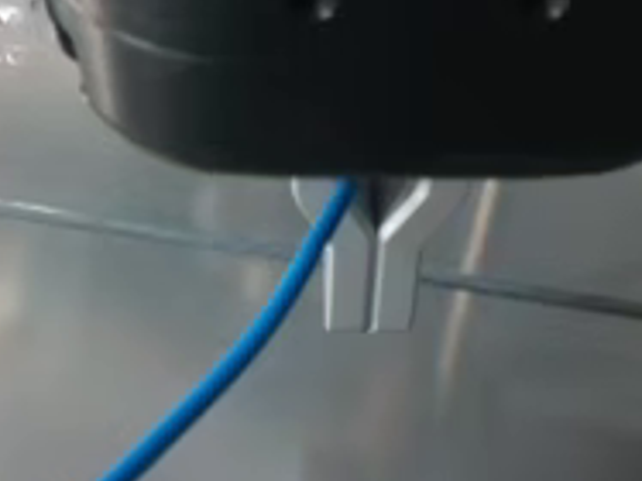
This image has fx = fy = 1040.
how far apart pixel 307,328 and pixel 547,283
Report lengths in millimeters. distance from pixel 307,328 to pixel 547,283 is roughly 48 mm
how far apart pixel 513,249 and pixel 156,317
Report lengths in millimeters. distance from pixel 513,249 to pixel 156,317 is roughly 71 mm
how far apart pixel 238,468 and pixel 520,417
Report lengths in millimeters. distance from pixel 238,468 to pixel 520,417 is roughly 47 mm
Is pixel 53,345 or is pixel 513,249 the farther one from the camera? Measured from the camera, the farther of pixel 53,345 and pixel 513,249 is pixel 513,249.
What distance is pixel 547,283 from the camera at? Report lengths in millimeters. Pixel 547,283 appears at a camera distance of 196 mm.
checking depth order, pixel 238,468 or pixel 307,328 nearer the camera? Between pixel 238,468 and pixel 307,328, the one more in the foreground is pixel 238,468.
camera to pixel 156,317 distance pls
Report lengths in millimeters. The estimated depth of pixel 156,317 from the camera is 178 mm.
